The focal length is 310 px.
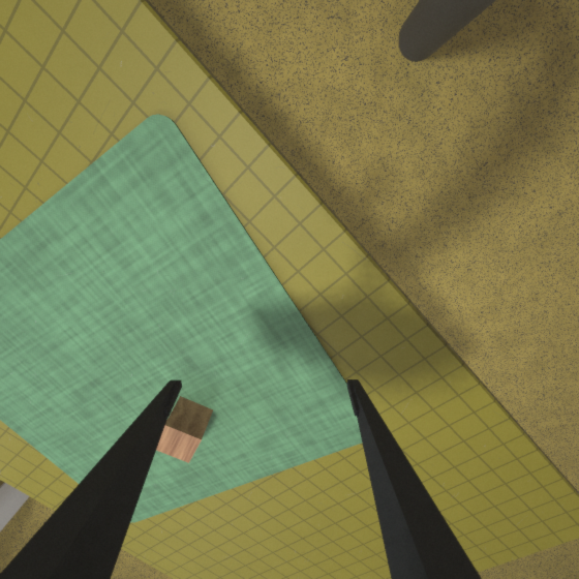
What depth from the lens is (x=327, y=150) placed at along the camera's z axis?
30.33 inches

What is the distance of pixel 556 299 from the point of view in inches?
34.87

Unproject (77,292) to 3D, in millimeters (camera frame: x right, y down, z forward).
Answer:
(-178, 2, 257)

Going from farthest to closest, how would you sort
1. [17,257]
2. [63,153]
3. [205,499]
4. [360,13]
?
[360,13]
[205,499]
[17,257]
[63,153]

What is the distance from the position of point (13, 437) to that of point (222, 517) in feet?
0.83

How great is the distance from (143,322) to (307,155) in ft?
2.15

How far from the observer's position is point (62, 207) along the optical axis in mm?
228

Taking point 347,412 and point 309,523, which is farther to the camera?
point 309,523

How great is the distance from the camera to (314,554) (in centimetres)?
39.2

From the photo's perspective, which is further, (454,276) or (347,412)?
(454,276)

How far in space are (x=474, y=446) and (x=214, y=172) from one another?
1.118ft

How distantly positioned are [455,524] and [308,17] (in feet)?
3.05

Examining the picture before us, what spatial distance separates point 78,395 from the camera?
30.5 cm

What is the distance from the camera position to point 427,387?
27.4 cm

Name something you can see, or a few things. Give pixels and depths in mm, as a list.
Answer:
- block (184, 429): 269 mm

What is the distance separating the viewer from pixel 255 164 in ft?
0.69

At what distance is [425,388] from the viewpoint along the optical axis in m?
0.28

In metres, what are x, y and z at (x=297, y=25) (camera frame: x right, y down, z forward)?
(0.017, -0.582, 0.674)
